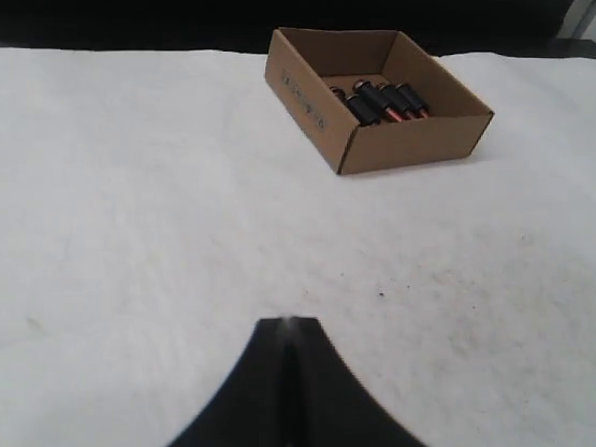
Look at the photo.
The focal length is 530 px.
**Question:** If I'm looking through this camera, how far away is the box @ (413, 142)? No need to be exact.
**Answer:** roughly 17 inches

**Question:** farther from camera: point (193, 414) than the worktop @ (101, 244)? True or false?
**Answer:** false

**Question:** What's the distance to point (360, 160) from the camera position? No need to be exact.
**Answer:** roughly 16 inches

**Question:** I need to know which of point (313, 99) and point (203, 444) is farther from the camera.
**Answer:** point (313, 99)

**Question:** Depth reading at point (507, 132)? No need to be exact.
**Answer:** roughly 21 inches

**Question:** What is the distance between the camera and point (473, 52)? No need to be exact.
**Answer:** roughly 26 inches

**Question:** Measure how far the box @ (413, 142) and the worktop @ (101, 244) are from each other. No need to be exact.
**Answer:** roughly 10 inches

